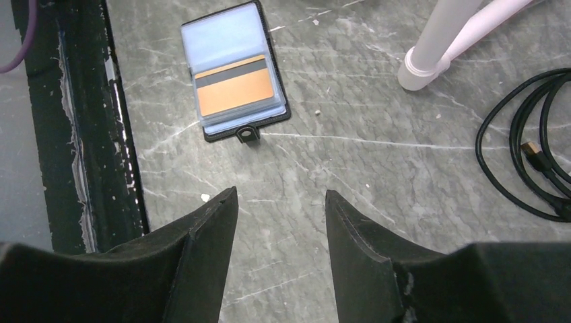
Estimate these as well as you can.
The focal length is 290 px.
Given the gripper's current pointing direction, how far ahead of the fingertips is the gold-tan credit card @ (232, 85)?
Approximately 196 millimetres.

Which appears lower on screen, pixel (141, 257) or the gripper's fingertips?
In the photo, pixel (141, 257) appears lower than the gripper's fingertips.

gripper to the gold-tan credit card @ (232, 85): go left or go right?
Left, that's it.

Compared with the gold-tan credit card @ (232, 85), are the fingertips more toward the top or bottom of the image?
The fingertips are closer to the bottom edge than the gold-tan credit card @ (232, 85).

